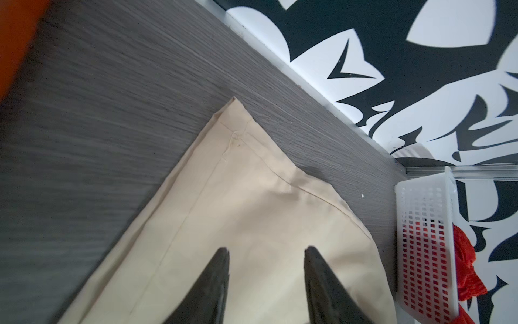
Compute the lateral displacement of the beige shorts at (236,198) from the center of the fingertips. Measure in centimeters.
2.4 centimeters to the left
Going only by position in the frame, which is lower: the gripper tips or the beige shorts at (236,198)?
the gripper tips
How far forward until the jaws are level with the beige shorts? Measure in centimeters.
7.1 centimeters
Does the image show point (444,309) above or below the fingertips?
below
